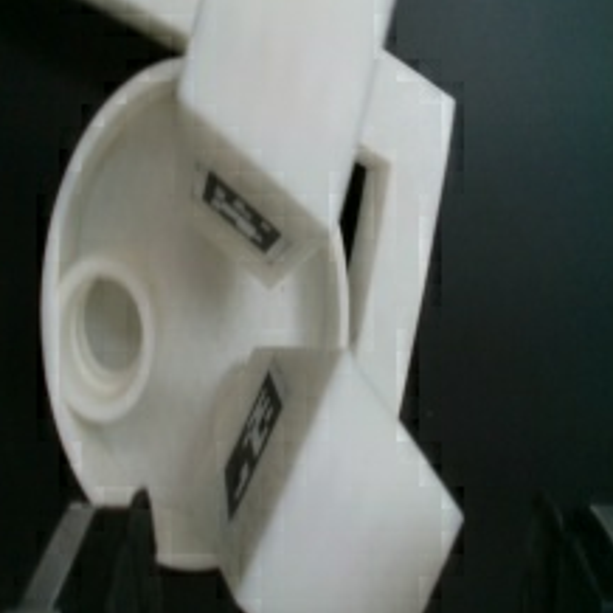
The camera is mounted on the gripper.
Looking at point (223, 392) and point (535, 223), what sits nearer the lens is point (223, 392).
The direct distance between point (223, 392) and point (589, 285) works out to 173 mm.
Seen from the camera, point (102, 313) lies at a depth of 165 mm.
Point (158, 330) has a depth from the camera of 169 mm.
